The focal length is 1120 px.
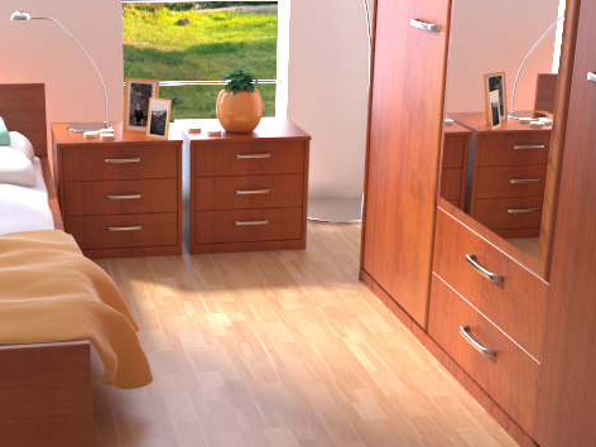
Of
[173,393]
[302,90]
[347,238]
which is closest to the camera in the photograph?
[173,393]

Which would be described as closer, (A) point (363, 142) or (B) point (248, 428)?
(B) point (248, 428)

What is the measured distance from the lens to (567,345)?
2453 mm

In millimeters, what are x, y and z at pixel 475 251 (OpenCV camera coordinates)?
(458, 75, 2930)

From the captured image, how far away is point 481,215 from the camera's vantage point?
286cm

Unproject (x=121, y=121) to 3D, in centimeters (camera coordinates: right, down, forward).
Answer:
(-66, -38, 422)

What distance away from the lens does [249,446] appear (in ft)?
8.66

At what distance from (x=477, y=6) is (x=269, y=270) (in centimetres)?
140

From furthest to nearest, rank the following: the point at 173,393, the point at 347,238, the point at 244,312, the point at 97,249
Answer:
the point at 347,238 > the point at 97,249 > the point at 244,312 > the point at 173,393

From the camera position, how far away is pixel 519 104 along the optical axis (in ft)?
8.64

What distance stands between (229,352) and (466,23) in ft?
3.65

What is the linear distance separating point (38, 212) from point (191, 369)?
0.74 m

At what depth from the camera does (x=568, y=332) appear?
8.03ft

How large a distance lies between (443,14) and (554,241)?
0.84 meters

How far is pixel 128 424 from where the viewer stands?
2.72 meters

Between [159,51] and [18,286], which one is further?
[159,51]

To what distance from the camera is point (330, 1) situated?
4661mm

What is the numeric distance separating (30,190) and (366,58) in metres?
1.70

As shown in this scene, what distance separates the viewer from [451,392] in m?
2.98

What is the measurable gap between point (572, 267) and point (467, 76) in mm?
693

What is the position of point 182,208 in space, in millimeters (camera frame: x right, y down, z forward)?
(-415, -52, 4013)

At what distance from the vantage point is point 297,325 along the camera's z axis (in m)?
3.42
